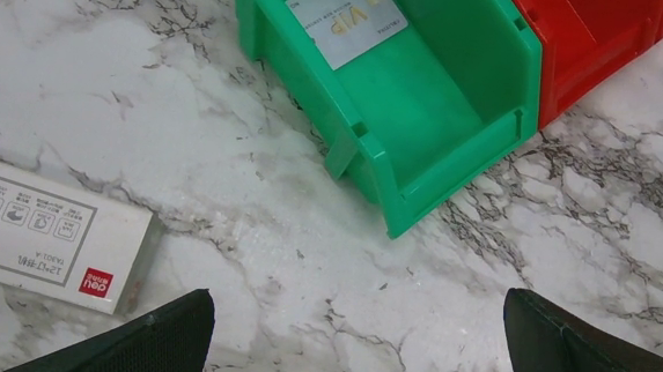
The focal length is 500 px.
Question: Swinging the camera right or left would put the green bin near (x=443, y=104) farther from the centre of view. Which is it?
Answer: left

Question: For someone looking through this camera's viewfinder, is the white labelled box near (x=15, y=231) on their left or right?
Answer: left

